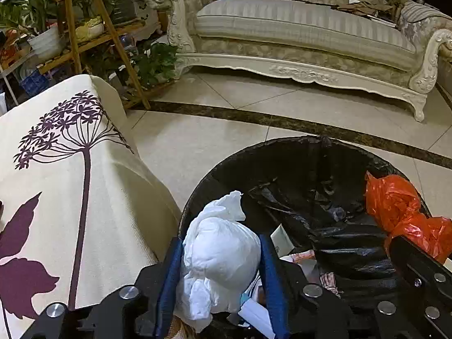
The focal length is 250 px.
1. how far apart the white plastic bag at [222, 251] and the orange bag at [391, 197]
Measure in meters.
They're about 0.114m apart.
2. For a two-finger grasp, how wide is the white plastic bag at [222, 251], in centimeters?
Probably around 3.0cm.
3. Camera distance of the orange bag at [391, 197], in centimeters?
That's 13.1cm.
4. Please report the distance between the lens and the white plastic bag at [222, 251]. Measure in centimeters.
It's 9.1cm away.
